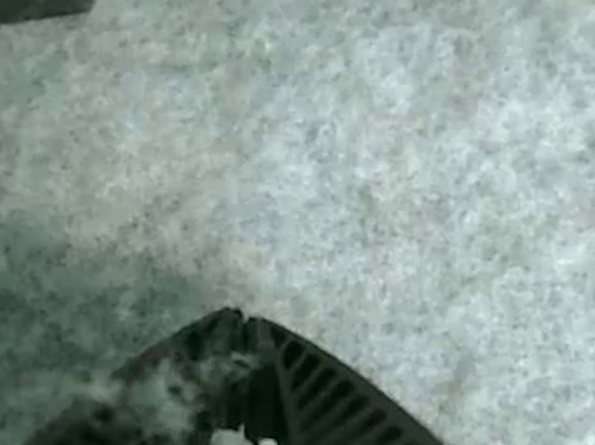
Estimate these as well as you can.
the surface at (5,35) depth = 137 mm.
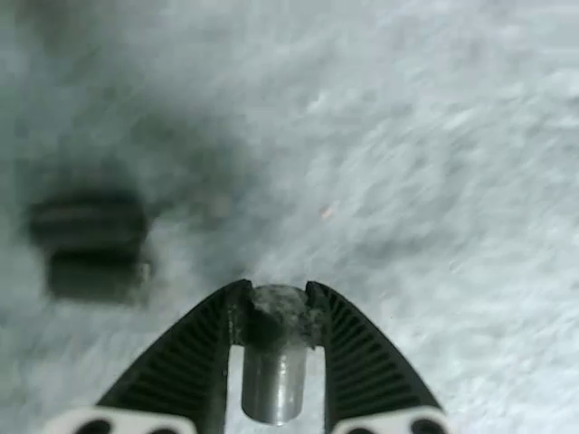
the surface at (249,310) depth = 110 mm.
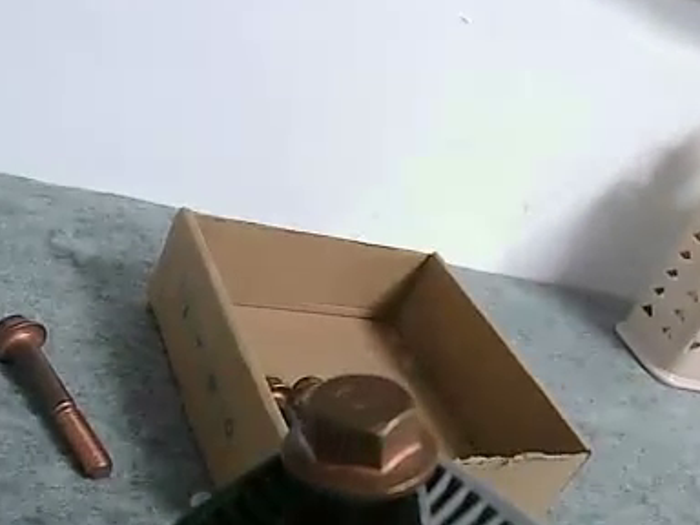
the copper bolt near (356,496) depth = 109 mm.
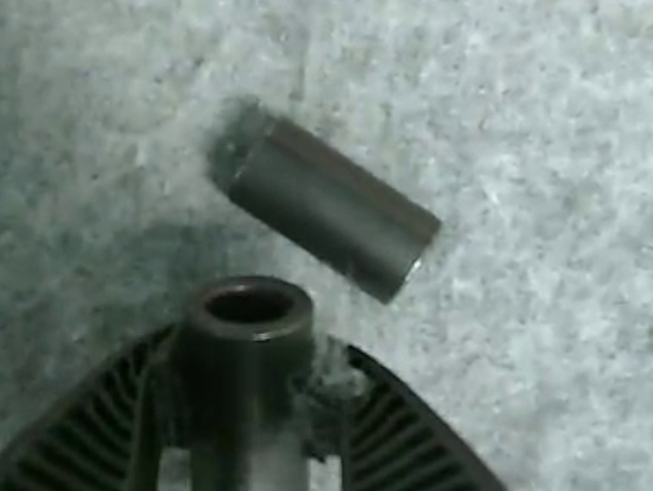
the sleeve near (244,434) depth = 107 mm.
